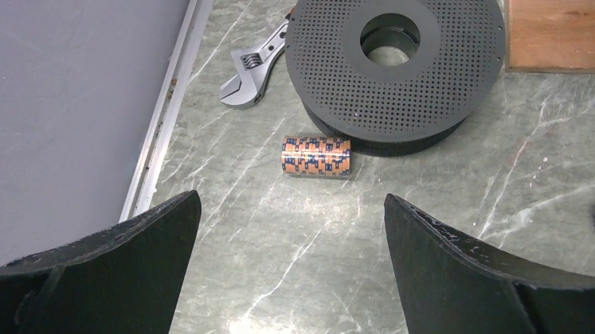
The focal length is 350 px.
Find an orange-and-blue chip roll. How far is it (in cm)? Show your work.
Location: (316, 157)
Edge pixels: (280, 154), (350, 158)
Apparent size = √((350 − 280)² + (158 − 154)²) = 70 px
Real size ≈ 6.9 cm
Distance from the camera = focal length × real size / apparent size = 350 × 6.9 / 70 = 34.5 cm
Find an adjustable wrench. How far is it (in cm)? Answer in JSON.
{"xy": [251, 71], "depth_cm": 39.4}
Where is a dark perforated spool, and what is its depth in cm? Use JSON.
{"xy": [393, 56], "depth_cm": 38.2}
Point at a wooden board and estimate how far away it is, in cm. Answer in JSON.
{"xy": [574, 15], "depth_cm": 34.7}
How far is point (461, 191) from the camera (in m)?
0.344
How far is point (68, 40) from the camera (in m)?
0.325
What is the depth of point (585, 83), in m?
0.345
